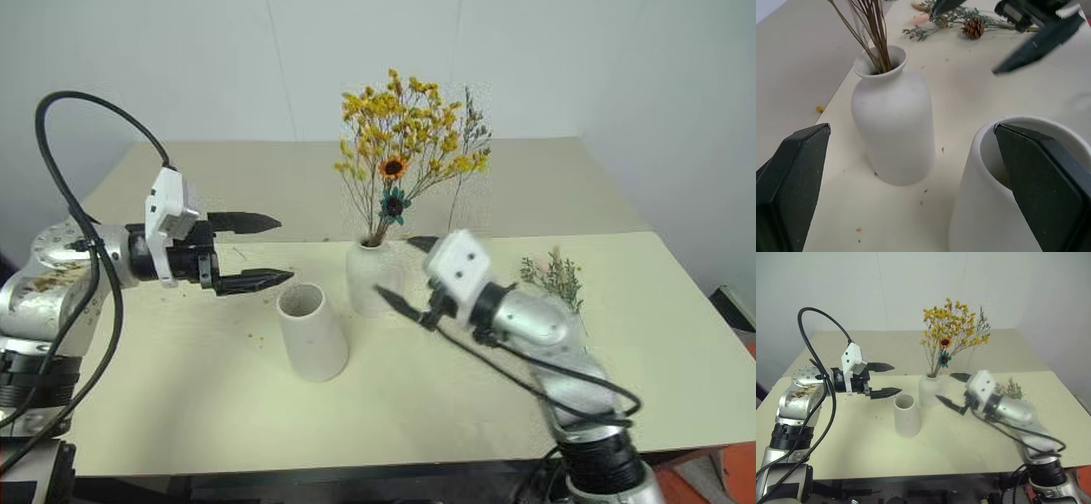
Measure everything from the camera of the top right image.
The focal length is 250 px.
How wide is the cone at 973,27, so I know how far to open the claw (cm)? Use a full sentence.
The breadth of the cone at 973,27 is about 3.8 centimetres.
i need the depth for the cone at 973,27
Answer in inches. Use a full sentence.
The cone at 973,27 sits 17.9 inches from the camera.
